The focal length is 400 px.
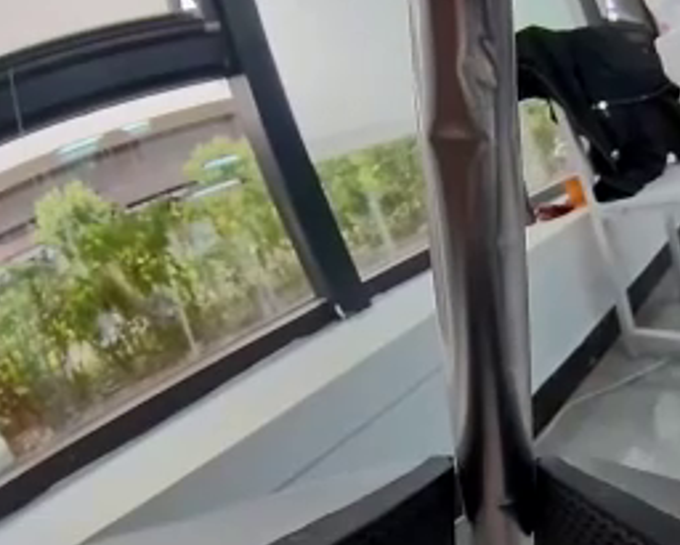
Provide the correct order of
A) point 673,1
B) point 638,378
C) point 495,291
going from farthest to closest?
point 673,1 > point 638,378 > point 495,291

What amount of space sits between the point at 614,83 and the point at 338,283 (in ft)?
2.55

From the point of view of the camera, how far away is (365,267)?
990 millimetres

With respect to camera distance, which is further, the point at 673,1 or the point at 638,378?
the point at 673,1

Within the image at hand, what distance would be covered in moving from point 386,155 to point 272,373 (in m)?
0.62

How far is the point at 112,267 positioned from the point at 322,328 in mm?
434

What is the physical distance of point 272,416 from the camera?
1.869 feet

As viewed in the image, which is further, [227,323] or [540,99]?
[227,323]

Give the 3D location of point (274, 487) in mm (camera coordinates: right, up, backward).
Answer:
(-103, -295, -548)

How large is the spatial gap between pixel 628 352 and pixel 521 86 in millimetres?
707

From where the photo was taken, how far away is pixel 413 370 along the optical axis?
65.0 cm

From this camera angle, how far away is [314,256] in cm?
86.0

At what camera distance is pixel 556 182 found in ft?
4.12

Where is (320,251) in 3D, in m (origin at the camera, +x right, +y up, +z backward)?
(-0.042, 0.044, -0.862)

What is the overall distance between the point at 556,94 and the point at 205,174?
0.75 metres

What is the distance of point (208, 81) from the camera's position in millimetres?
862

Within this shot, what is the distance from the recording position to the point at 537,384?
769 mm

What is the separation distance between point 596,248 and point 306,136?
78.1 cm

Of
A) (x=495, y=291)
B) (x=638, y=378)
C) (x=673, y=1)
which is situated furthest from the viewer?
(x=673, y=1)

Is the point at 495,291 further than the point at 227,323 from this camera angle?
No

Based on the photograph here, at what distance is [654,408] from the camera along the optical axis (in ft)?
2.05

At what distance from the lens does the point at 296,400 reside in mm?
582

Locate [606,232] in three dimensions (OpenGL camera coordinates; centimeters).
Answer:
(57.8, 9.0, -74.7)
